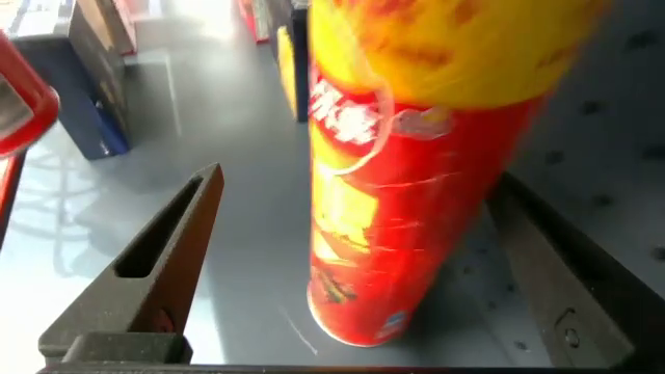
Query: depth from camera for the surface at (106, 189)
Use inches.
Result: approx. 11.0 inches
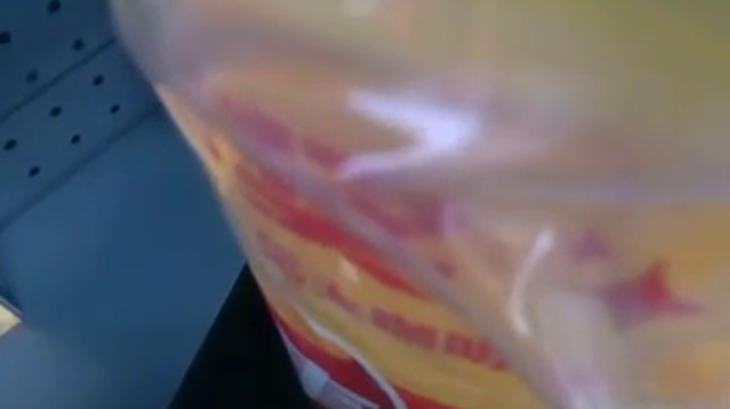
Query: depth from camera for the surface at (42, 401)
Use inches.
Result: approx. 13.9 inches
